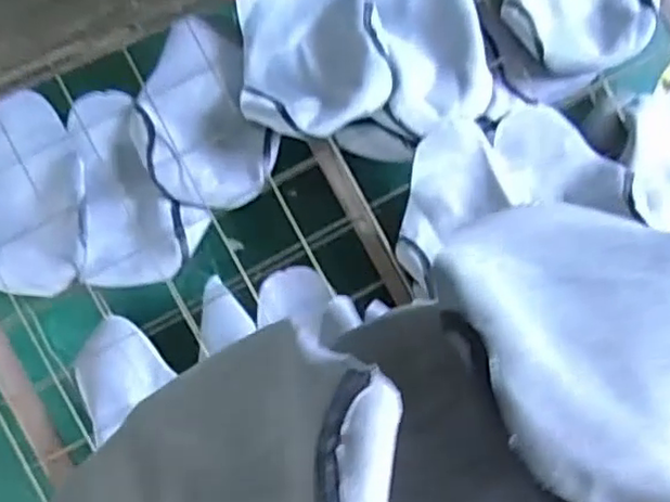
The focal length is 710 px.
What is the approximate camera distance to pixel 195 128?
105.8 cm

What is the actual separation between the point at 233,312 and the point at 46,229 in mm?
296

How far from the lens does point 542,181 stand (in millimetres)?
1096

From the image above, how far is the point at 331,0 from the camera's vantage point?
3.616ft

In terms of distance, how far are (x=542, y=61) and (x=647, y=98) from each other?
17.1 cm

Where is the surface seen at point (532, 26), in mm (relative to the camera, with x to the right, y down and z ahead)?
(284, -323, 1091)

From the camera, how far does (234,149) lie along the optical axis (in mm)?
1061

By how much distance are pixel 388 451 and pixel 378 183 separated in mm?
893

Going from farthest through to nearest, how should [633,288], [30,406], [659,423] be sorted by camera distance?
[30,406]
[633,288]
[659,423]

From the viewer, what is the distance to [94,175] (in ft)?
3.39

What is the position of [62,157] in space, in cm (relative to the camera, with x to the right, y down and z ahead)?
(-39.9, -13.6, 102.5)

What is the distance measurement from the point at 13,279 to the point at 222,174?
0.33 meters

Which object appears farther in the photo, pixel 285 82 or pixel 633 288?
pixel 285 82

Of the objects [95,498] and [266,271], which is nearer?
[95,498]

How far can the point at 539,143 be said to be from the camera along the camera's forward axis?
1103 millimetres

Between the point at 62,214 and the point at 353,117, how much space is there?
438 millimetres

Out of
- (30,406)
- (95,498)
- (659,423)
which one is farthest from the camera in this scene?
(30,406)

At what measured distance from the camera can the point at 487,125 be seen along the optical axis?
1.08 m

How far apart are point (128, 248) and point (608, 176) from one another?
2.308 feet

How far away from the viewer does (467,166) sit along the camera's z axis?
106.3cm

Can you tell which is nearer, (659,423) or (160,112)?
(659,423)

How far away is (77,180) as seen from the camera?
1028mm

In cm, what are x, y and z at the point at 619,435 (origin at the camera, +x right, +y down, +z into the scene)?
(12.2, 8.0, 31.0)
